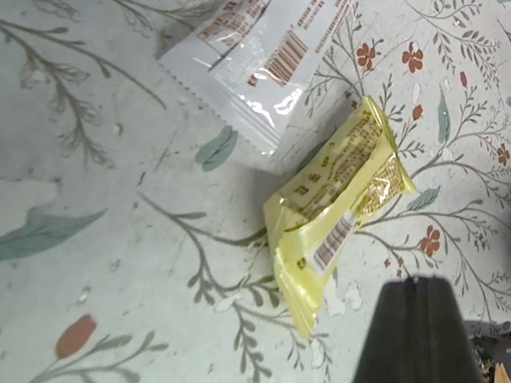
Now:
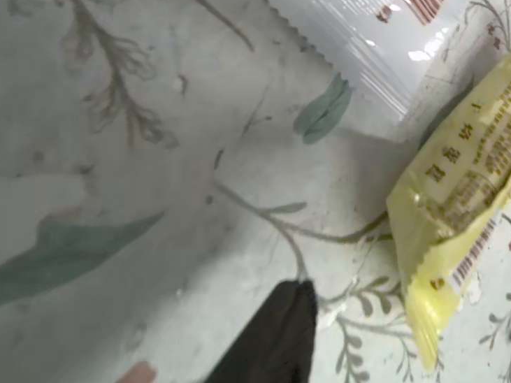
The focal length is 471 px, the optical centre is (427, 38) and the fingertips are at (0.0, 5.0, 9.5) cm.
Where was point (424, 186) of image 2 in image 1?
[290, 196]
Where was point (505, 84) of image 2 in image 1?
[351, 127]
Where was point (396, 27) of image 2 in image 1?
[261, 89]
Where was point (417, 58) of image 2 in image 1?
[281, 110]
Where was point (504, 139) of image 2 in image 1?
[348, 161]
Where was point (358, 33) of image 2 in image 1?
[235, 94]
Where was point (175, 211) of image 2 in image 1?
[112, 210]
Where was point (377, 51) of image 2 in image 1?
[250, 105]
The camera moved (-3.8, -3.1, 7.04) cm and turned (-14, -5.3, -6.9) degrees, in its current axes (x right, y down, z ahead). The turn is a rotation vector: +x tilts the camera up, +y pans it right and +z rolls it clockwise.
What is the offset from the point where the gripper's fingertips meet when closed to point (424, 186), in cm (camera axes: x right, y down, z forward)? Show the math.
Match in image 1: (290, 196)
Lens distortion: small
With the camera's turn undone = (290, 196) rotated by (14, 5.3, 6.9) degrees = (331, 60)
Parallax in y = 60 - 186 = -126 px
Pixels from centre = 60 - 38 = 22 px
Depth = (focal length * move down - pixels from centre * move ahead) / parallax = (471 * (-3.1) - 22 * 7.04) / (-126) = (-1460.1 - 154.88) / (-126) = -1614.98 / (-126) = 12.8 cm
Right of the camera ~ -0.1 cm
Down from the camera ~ 3.8 cm
From the fingertips = (right, down, depth) - fingertips = (-0.1, 3.8, 12.8) - (0.0, 5.0, 9.5) = (-0.1, -1.2, 3.3) cm
If I closed now, would that point be between the fingertips? no
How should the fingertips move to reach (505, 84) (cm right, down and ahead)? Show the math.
Match in image 1: (351, 127)
Lens distortion: small
With the camera's turn undone = (351, 127) rotated by (14, 5.3, 6.9) degrees = (393, 4)
Parallax in x = 393 - 505 = -112 px
Pixels from centre = 393 - 427 = -34 px
Depth = (focal length * move right - pixels from centre * move ahead) / parallax = (471 * (-3.8) - (-34) * 7.04) / (-112) = (-1789.8 - (-239.36)) / (-112) = -1550.44 / (-112) = 13.8 cm
Right of the camera = (x - centre x) * depth / focal length = (505 - 427) * 13.8 / 471 = 2.3 cm
Down from the camera = (y - centre y) * depth / focal length = (84 - 38) * 13.8 / 471 = 1.3 cm
From the fingertips = (right, down, depth) - fingertips = (2.3, 1.3, 13.8) - (0.0, 5.0, 9.5) = (2.3, -3.7, 4.3) cm
If I closed now, would that point be between the fingertips? no
